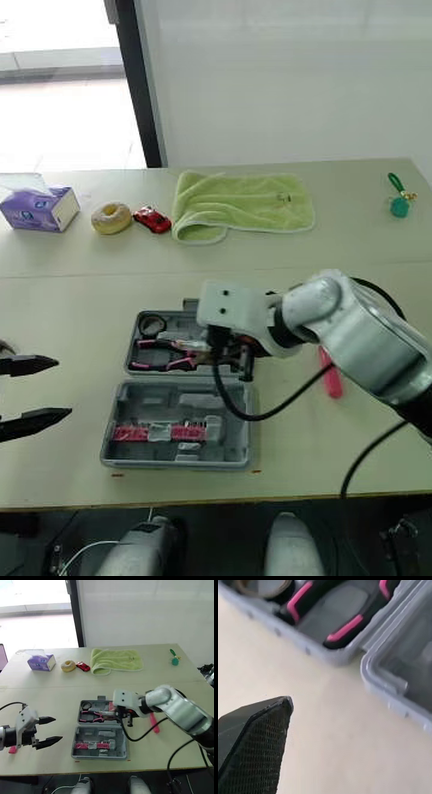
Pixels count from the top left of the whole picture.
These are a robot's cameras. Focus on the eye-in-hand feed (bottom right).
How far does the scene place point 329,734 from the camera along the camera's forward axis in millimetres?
206

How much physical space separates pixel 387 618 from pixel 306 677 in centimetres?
6.7

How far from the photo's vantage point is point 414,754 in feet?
0.642

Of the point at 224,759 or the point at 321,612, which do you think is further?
the point at 321,612

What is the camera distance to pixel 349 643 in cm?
21.8

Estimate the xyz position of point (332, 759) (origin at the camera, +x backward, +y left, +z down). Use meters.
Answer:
(-0.199, -0.005, 0.043)

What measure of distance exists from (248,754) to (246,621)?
190 millimetres

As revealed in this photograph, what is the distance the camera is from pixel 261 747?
81 millimetres

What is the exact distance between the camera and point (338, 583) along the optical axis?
0.819ft

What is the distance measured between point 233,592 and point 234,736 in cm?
18.6

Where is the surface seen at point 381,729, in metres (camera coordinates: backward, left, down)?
(-0.204, -0.035, 0.027)

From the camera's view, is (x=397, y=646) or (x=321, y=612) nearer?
(x=397, y=646)

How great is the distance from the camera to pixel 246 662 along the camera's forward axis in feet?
0.764

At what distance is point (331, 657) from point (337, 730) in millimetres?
46

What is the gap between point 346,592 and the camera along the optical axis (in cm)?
24.7

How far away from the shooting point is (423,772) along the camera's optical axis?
19.1cm

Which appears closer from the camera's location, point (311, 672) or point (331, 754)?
point (331, 754)
